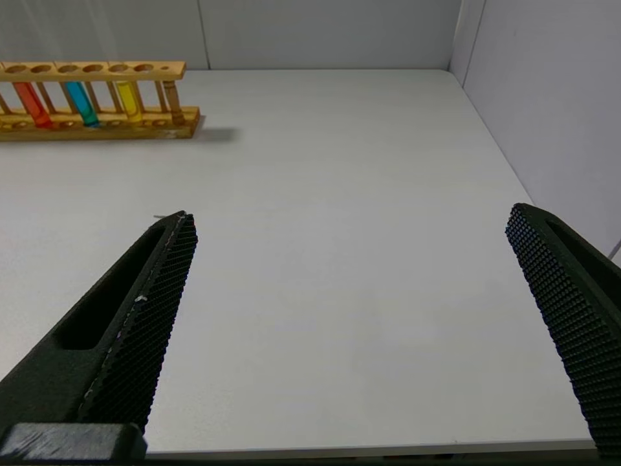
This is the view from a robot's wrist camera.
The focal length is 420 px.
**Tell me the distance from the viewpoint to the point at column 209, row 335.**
Approximately 12.3 inches.

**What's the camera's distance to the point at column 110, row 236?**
I'd estimate 15.7 inches.

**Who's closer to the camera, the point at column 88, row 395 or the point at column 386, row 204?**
The point at column 88, row 395 is closest.

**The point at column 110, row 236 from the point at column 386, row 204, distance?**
Close to 11.2 inches.

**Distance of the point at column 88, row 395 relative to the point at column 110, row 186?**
My estimate is 18.1 inches.

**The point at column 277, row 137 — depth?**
23.3 inches.

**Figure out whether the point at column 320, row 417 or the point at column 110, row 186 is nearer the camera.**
Closer: the point at column 320, row 417

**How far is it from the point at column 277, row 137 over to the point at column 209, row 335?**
That's roughly 13.8 inches.

